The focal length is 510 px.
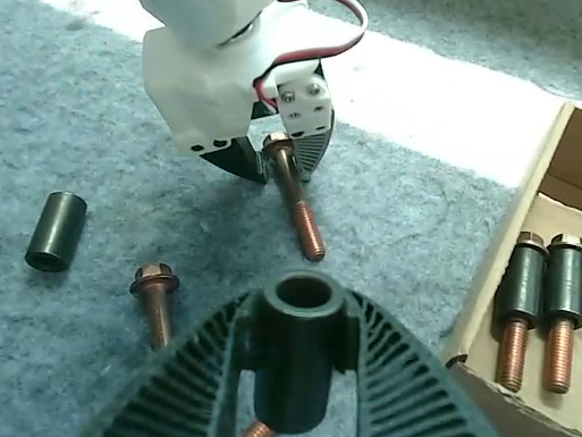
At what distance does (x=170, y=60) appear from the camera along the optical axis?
196 mm

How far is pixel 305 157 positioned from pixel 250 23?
8.2cm

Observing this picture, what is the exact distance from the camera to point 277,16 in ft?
0.65

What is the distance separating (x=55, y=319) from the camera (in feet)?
0.76

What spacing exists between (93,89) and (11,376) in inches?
6.69

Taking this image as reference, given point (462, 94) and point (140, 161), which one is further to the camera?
point (462, 94)

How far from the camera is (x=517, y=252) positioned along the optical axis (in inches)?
9.14

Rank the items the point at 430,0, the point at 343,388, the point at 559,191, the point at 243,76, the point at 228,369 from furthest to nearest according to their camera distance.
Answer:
the point at 430,0 > the point at 559,191 > the point at 343,388 > the point at 243,76 > the point at 228,369

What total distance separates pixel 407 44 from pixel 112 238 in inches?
9.01

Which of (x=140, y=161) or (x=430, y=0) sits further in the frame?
(x=430, y=0)

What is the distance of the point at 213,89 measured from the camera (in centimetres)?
19.3

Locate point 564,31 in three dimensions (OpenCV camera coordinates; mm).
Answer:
(198, -136, 357)

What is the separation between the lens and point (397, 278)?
0.24 meters

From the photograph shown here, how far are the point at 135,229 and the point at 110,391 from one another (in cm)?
7.7

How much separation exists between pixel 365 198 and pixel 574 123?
0.364 feet

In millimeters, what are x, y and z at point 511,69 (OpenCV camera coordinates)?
(147, -99, 332)

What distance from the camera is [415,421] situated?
0.08 meters

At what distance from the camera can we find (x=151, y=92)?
200 mm

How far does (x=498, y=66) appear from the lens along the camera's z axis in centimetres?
33.3

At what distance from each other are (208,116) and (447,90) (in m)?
0.18

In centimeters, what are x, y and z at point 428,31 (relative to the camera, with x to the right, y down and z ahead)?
(9.7, -13.3, 35.4)

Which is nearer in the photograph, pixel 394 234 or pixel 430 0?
pixel 394 234

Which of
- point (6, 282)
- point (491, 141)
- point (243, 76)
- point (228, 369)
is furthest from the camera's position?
point (491, 141)
